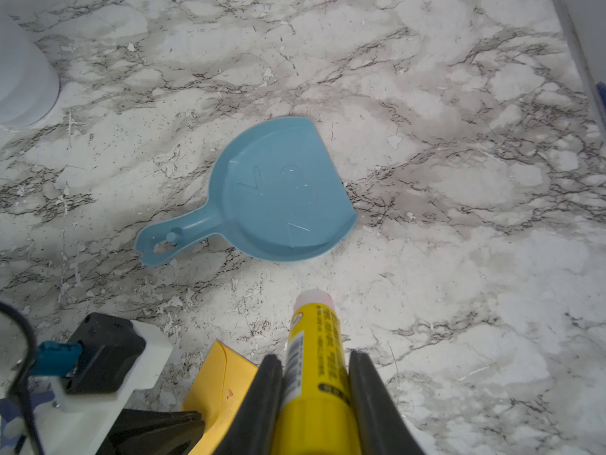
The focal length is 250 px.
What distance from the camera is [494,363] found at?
230 millimetres

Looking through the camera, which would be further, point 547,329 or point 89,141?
point 89,141

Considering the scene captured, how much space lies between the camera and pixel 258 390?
0.216 feet

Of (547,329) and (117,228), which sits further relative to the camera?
(117,228)

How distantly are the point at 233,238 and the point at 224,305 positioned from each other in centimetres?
6.5

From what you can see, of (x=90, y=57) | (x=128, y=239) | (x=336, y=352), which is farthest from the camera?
(x=90, y=57)

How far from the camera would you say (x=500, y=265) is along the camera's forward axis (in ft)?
0.803

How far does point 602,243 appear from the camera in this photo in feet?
0.789

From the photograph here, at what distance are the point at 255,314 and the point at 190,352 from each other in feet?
0.236

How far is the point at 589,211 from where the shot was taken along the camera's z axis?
247 mm

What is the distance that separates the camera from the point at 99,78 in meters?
0.319

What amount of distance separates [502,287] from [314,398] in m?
0.259

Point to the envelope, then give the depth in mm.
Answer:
[219, 378], 246 mm

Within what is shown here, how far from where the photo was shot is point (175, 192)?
0.934ft

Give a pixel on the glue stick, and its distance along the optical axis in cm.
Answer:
[315,346], 8.3 cm

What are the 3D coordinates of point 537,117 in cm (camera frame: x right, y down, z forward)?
(25.5, -11.1, 26.9)

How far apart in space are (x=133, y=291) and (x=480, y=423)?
35.0cm

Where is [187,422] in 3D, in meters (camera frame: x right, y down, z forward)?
(-0.098, 0.155, 0.220)

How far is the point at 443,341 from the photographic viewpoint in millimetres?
237

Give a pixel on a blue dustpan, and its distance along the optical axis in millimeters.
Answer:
(278,192), 273 millimeters
